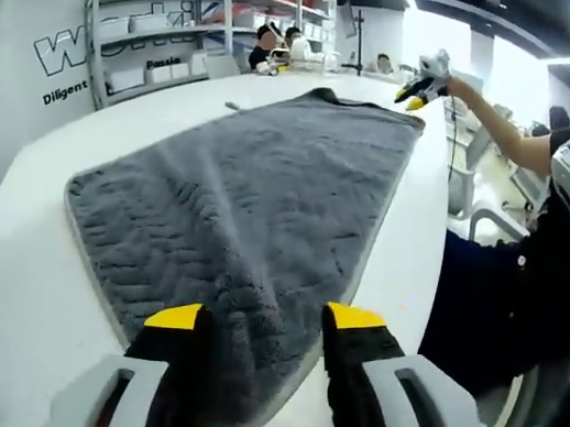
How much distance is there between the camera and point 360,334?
84 millimetres

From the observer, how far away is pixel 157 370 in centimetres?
5.9

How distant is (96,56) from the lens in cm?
108.9

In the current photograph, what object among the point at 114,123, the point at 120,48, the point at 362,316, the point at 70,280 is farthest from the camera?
the point at 120,48

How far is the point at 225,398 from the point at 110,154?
0.401 meters

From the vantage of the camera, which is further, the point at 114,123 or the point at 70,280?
the point at 114,123

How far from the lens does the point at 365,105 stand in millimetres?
579

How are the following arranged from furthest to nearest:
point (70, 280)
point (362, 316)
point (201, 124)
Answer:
1. point (201, 124)
2. point (70, 280)
3. point (362, 316)

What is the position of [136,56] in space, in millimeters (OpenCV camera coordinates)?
(-1641, -1790, 1805)

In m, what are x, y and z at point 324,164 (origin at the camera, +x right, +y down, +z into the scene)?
(0.048, -0.058, 0.275)

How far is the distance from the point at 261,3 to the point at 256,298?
4081mm

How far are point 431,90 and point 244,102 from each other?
0.486 m

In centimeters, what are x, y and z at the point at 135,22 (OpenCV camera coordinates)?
(-144.6, -193.0, 137.5)

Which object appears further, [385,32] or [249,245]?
[385,32]

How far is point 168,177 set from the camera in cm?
22.8

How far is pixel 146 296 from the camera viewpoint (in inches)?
4.93

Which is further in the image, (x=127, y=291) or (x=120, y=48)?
(x=120, y=48)

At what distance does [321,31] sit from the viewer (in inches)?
132.79

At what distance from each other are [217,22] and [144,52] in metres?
1.168

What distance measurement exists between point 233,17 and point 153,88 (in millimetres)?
1719

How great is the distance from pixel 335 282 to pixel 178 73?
2.772m

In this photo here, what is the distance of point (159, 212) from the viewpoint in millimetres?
187

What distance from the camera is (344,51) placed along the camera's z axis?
4.508m
